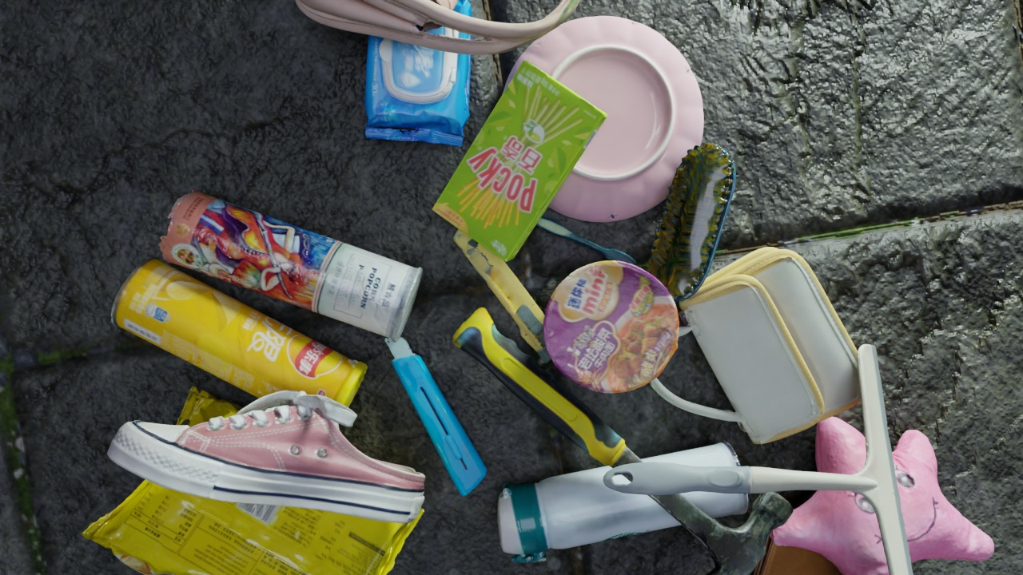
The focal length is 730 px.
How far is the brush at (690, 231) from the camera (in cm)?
66.3
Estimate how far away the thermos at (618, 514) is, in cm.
67.5
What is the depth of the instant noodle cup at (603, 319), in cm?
64.8
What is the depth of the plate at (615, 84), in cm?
67.2
